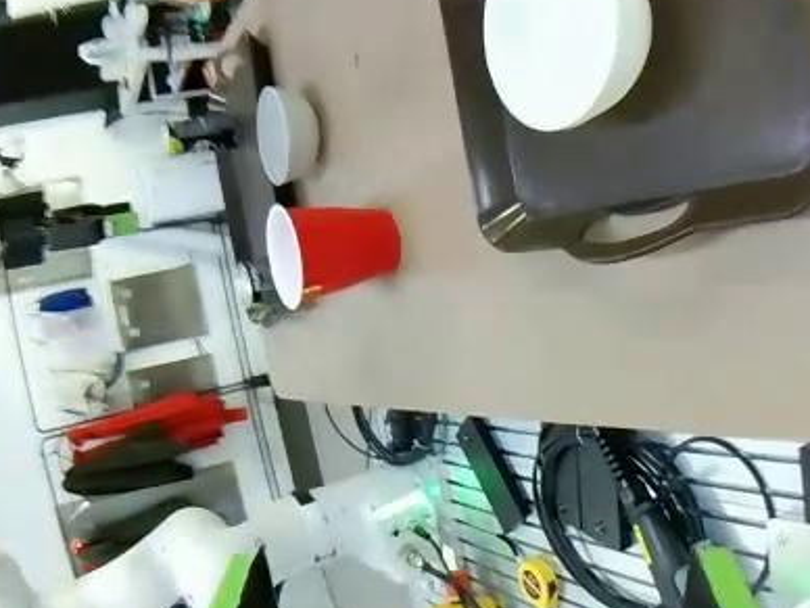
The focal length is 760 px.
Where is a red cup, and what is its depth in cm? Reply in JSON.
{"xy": [326, 251], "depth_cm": 67.1}
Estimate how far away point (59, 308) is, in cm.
380.3
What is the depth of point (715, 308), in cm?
40.2
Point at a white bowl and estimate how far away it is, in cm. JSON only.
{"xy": [568, 17], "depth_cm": 35.9}
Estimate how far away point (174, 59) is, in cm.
295.8
